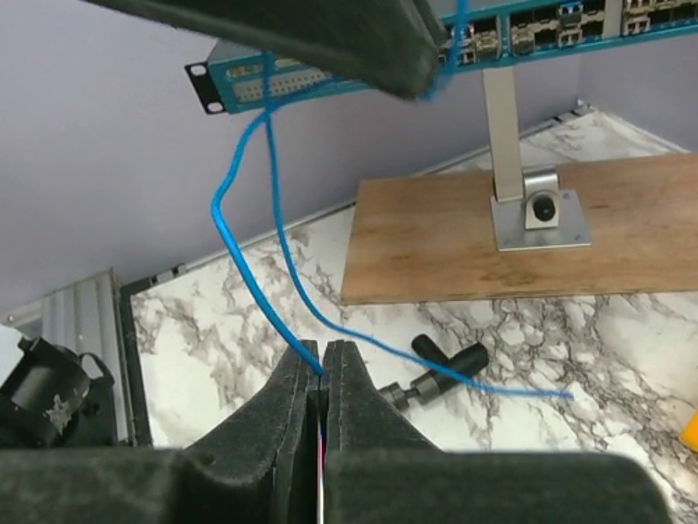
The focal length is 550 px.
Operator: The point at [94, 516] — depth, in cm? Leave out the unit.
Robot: 3.1
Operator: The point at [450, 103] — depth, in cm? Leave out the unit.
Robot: 77.5
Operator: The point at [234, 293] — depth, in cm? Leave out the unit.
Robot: 65.3
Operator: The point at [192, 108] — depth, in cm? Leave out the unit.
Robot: 64.7
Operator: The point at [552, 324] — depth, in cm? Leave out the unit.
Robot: 53.4
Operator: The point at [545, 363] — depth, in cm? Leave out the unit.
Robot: 50.3
